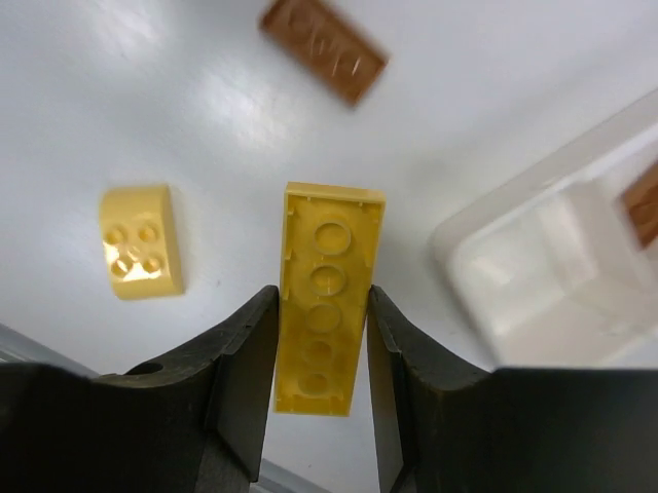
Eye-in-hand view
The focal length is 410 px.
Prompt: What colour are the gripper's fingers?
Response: Black

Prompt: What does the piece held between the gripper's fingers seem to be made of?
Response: Plastic

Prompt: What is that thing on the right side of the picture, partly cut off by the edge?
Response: A white tray or bin

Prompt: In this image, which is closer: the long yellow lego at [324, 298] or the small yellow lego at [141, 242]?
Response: The long yellow lego

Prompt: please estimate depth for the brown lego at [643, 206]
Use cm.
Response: 24 centimeters

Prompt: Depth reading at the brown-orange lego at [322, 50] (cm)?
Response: 21 centimeters

